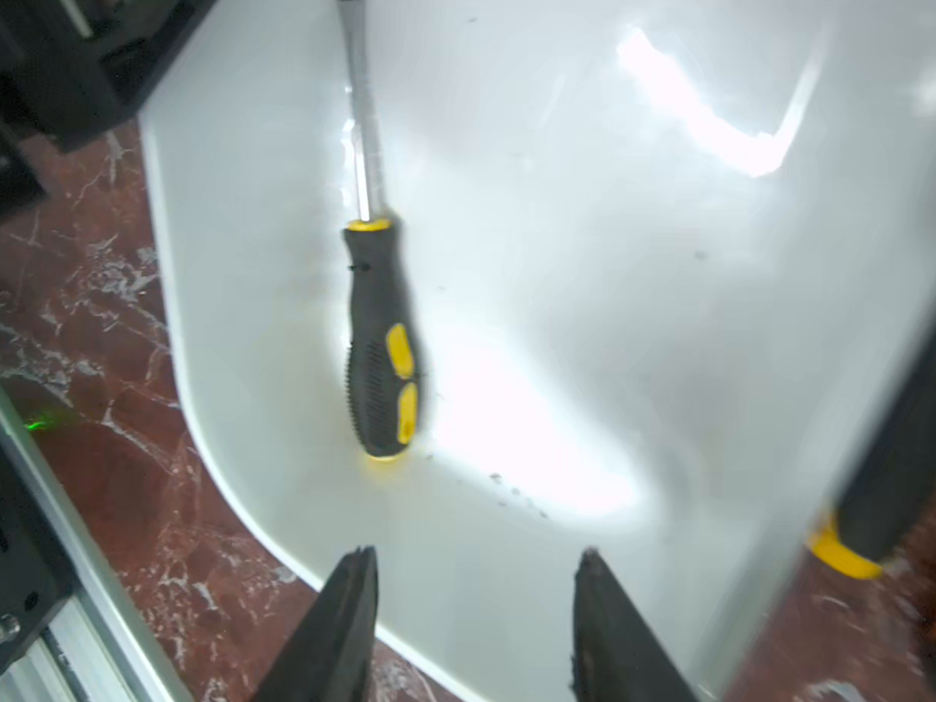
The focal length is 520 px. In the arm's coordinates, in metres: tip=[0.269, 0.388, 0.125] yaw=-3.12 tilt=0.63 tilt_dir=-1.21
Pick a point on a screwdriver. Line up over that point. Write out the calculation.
Screwdriver: at (380, 327)
Going straight down, the gripper lands at: (532, 472)
Offset right in the picture ~ -0.049 m
Offset up in the picture ~ 0.047 m
Picture right, in the arm's axes = (cos(yaw), sin(yaw)) = (cos(-3.12), sin(-3.12)) = (-1.000, -0.022)
Picture up, in the arm's axes = (-sin(yaw), cos(yaw)) = (0.022, -1.000)
Move = offset right * picture right + offset up * picture up = -0.049 * (-1.000, -0.022) + 0.047 * (0.022, -1.000) = (0.050, -0.046) m
Target = tip + move = (0.269, 0.388) + (0.050, -0.046) = (0.319, 0.342) m
Distance to move = sqrt(0.050**2 + (-0.046)**2) = 0.068 m
Lined up already (within 0.02 m)? 0.068 >= 0.02, so no
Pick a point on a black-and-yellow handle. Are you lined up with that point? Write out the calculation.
Black-and-yellow handle: at (905, 438)
Going straight down, the gripper lands at: (532, 472)
Offset right in the picture ~ 0.114 m
Offset up in the picture ~ 0.017 m
Picture right, in the arm's axes = (cos(yaw), sin(yaw)) = (cos(-3.12), sin(-3.12)) = (-1.000, -0.022)
Picture up, in the arm's axes = (-sin(yaw), cos(yaw)) = (0.022, -1.000)
Move = offset right * picture right + offset up * picture up = 0.114 * (-1.000, -0.022) + 0.017 * (0.022, -1.000) = (-0.114, -0.020) m
Target = tip + move = (0.269, 0.388) + (-0.114, -0.020) = (0.155, 0.368) m
Distance to move = sqrt((-0.114)**2 + (-0.020)**2) = 0.116 m
Lined up (within 0.02 m)? 0.116 >= 0.02, so no
